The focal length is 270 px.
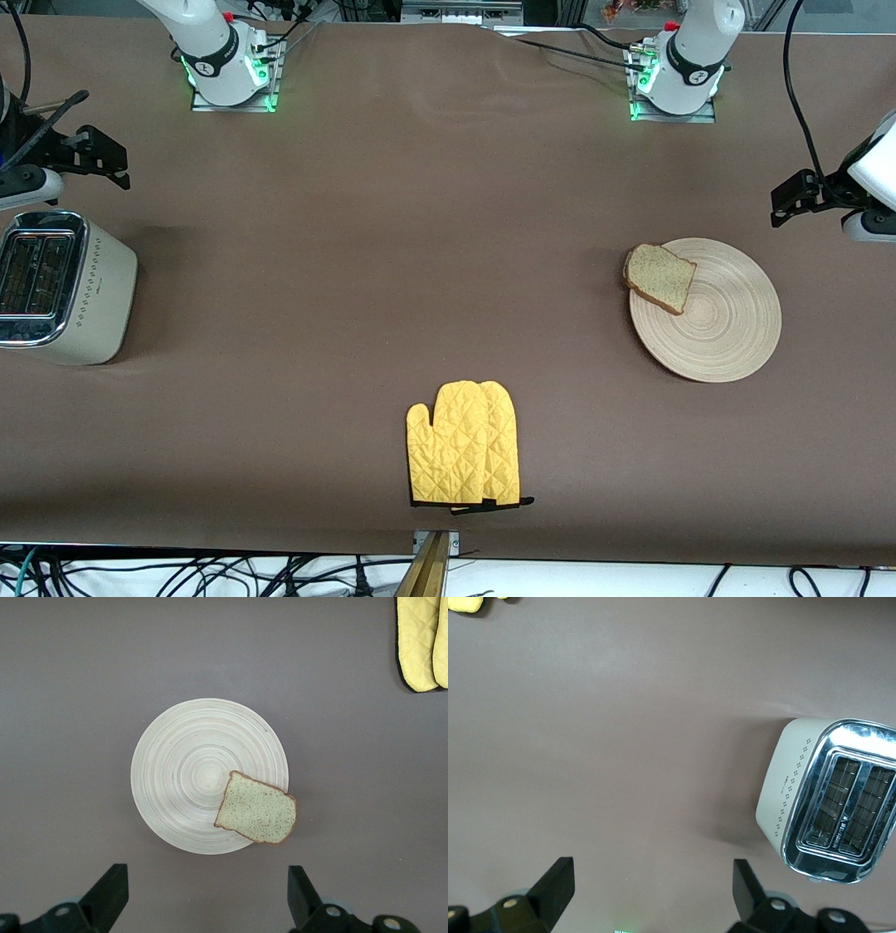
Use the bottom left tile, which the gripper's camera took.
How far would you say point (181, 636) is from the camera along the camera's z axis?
1.698ft

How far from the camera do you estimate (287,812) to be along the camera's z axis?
1.619 feet

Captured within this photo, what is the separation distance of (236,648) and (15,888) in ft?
2.240

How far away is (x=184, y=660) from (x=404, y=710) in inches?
17.34

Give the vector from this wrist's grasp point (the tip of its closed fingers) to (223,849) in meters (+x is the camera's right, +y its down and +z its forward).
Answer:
(0.005, 0.100, 0.377)

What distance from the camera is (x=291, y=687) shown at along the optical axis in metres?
0.528

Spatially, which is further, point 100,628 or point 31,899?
point 31,899

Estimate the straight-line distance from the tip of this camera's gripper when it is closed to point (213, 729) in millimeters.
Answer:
383

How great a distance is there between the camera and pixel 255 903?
581 mm

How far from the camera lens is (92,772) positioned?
0.551m

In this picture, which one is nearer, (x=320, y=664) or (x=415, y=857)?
(x=320, y=664)

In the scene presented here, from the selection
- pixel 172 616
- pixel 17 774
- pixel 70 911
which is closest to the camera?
pixel 70 911

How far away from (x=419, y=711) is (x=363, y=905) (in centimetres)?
42.0

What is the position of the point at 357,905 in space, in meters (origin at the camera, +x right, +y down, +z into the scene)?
(0.284, 0.297, 0.579)

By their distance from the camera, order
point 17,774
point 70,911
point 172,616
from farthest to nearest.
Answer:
point 17,774 > point 172,616 > point 70,911

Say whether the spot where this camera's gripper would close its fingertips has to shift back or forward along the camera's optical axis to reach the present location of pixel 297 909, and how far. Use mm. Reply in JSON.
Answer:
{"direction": "back", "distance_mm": 36}

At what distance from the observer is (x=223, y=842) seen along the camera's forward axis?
542 mm

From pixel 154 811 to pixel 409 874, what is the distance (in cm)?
54.9

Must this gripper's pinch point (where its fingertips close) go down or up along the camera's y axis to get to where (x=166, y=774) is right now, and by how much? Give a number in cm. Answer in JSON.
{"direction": "up", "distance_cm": 5.0}

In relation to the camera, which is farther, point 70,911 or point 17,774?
point 17,774

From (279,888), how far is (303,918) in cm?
50.4

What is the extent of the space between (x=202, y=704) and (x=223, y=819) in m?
0.222

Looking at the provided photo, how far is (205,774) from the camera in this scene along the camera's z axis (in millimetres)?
542

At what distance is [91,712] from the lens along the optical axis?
21.08 inches

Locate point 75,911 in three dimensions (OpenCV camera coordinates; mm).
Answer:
(-58, 55, 103)

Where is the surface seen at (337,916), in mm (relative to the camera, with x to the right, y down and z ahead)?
(41, 55, 100)

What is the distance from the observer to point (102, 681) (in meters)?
0.528
